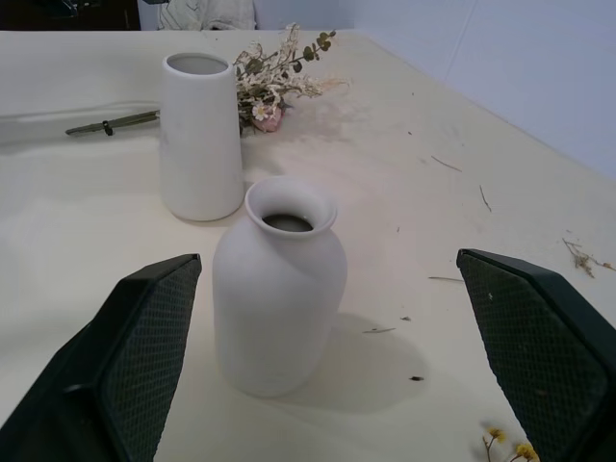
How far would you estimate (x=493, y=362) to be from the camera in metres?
0.087

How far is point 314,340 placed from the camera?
212 millimetres

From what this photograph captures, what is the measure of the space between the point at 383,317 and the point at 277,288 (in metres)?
0.146

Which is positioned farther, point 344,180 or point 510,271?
point 344,180

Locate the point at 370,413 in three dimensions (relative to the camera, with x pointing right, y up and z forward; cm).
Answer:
(4.3, -11.7, 24.2)

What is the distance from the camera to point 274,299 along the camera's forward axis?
0.604ft

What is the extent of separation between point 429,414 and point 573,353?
21.1cm

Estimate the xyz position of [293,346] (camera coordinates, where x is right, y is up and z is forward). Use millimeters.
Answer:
(-5, -64, 207)

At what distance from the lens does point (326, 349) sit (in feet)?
0.888

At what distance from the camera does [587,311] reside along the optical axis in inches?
2.61

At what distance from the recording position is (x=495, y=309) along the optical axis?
85 mm

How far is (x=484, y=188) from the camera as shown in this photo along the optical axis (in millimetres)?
468

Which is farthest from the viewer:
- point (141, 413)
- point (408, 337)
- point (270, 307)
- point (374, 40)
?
point (374, 40)

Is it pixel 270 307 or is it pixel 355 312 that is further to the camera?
pixel 355 312

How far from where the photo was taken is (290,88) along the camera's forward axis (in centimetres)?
47.0

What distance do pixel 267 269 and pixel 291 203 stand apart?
40 mm

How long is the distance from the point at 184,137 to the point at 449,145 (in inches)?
15.34

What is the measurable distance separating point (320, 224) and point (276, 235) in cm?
2.1

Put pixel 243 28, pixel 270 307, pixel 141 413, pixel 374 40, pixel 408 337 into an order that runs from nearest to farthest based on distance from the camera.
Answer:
pixel 141 413
pixel 270 307
pixel 408 337
pixel 374 40
pixel 243 28

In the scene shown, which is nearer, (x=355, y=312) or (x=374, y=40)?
(x=355, y=312)

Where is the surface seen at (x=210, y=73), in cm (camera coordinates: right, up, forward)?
(-7.6, 12.8, 31.0)

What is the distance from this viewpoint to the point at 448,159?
1.676ft

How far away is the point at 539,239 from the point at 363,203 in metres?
0.193
